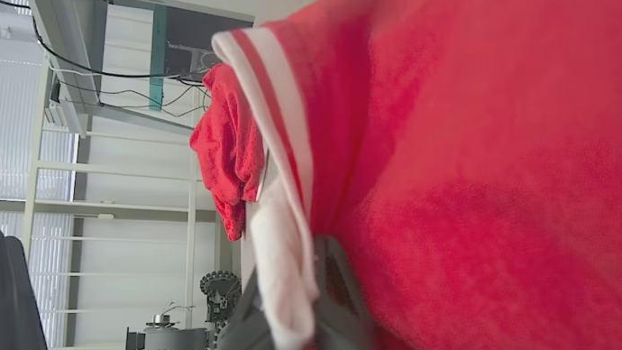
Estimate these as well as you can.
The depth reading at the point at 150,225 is 242 centimetres.
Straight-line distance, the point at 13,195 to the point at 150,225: 69 centimetres.
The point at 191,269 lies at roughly 245 centimetres from the camera.
